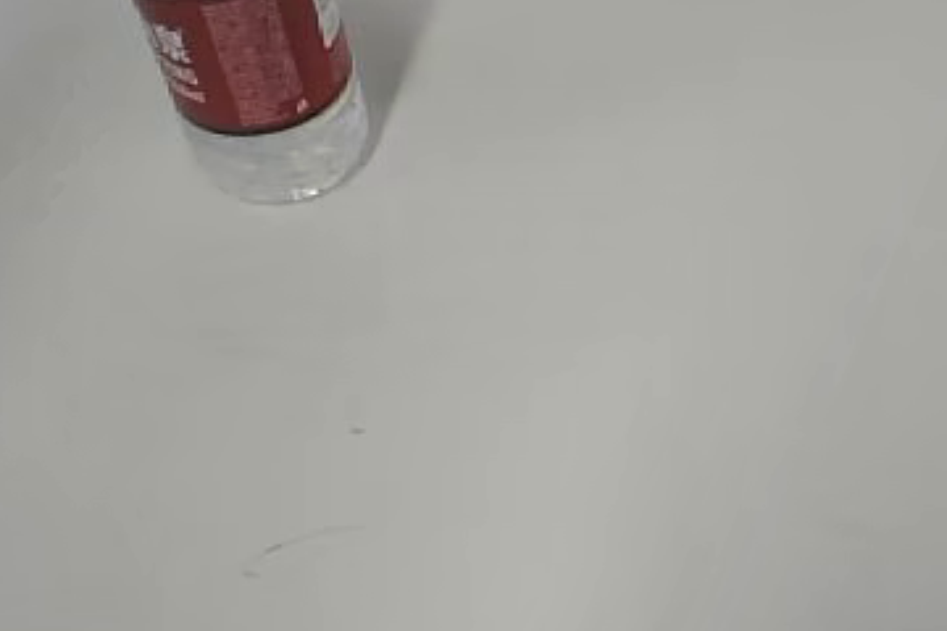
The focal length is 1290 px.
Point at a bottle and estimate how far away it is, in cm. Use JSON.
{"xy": [253, 38], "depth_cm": 39.6}
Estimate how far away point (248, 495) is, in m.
0.386
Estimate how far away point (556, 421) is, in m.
0.397
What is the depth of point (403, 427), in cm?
39.9
